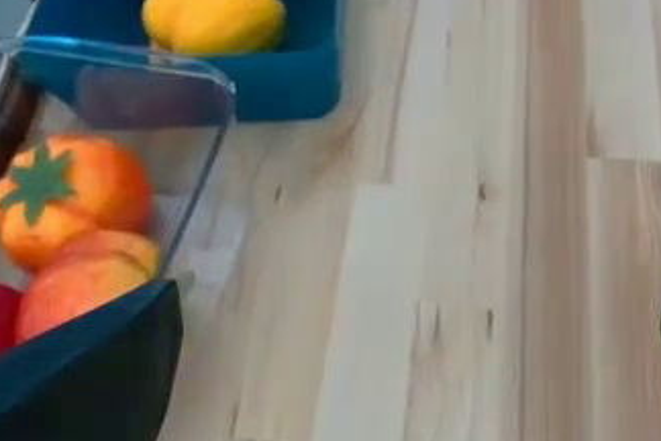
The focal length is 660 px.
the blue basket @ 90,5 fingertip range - 0.42 meters.
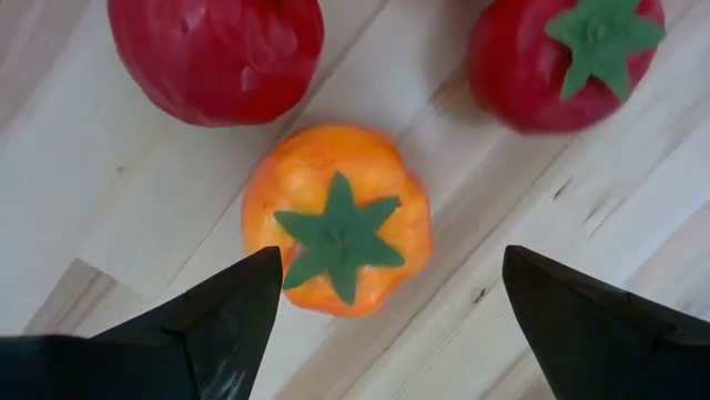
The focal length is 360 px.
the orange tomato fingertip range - 0.05 meters.
